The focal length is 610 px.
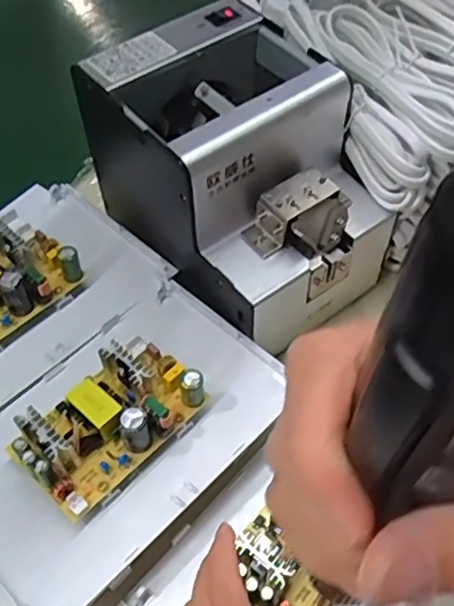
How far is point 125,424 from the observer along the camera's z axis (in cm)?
30.7

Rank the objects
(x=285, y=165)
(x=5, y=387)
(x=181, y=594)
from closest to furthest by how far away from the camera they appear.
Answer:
(x=181, y=594) < (x=5, y=387) < (x=285, y=165)

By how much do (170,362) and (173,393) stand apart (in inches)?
0.71

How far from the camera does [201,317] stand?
0.39 metres

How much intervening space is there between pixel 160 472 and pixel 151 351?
72 millimetres

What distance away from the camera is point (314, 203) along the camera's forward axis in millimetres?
379

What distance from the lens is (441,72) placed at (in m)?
0.40

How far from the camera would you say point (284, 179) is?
0.40m

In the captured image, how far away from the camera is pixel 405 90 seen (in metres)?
0.38

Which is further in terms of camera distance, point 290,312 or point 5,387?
point 290,312

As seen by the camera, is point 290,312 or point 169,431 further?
point 290,312

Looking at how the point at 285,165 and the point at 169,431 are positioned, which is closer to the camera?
the point at 169,431

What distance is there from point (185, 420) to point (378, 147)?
0.676 ft

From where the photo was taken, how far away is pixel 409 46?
420mm

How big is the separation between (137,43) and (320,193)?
0.485ft

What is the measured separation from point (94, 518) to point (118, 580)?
3.4 centimetres

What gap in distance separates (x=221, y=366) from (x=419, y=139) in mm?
179

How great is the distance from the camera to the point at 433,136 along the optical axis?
36.7cm

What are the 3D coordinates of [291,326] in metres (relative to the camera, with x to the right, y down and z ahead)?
(0.045, 0.017, 0.428)

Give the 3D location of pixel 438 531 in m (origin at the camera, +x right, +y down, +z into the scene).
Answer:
(0.046, 0.050, 0.128)

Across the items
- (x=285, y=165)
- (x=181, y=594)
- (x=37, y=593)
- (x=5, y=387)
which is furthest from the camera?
(x=285, y=165)

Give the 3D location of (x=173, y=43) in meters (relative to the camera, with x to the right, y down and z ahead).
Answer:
(-0.034, -0.161, 0.401)

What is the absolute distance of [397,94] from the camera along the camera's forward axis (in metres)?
0.39
